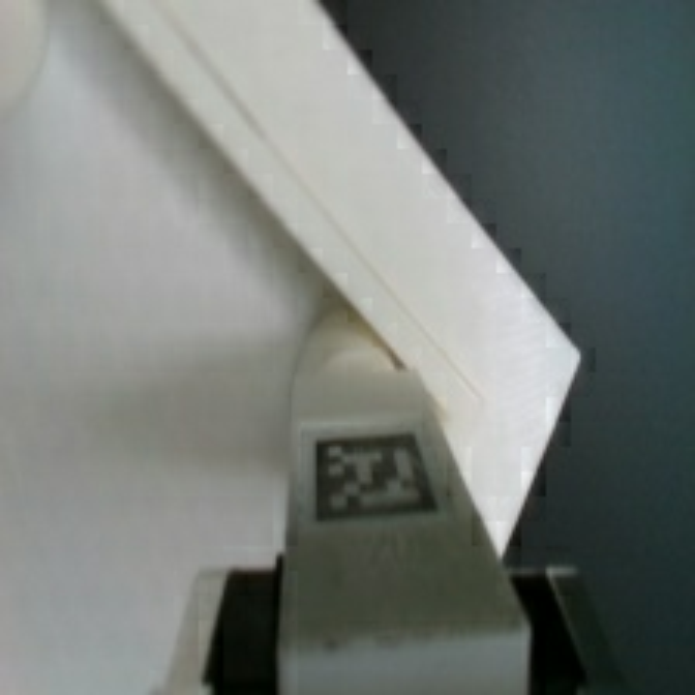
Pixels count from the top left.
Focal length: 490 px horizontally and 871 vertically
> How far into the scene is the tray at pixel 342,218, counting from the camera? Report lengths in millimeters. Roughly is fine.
117 millimetres or so.
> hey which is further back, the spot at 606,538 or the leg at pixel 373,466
The spot at 606,538 is the more distant one.
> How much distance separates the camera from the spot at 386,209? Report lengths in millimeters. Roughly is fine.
It's about 118 millimetres away.
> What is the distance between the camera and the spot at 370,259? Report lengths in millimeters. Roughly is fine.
About 120 millimetres from the camera.
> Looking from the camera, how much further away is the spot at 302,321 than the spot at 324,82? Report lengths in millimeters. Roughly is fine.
Looks like 32 millimetres.
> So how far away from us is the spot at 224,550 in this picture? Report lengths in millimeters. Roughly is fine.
I'd say 152 millimetres.
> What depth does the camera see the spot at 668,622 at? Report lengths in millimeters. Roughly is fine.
Roughly 183 millimetres.
